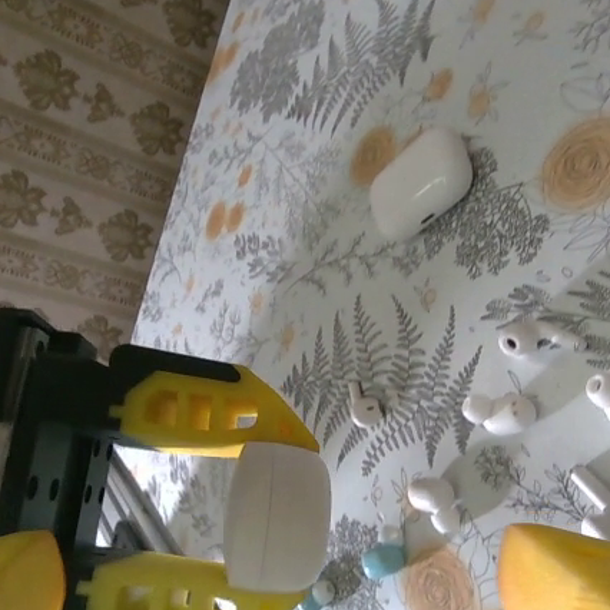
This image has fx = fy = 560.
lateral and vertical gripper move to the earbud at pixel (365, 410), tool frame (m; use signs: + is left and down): [-0.049, 0.087]
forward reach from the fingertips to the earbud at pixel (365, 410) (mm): 184
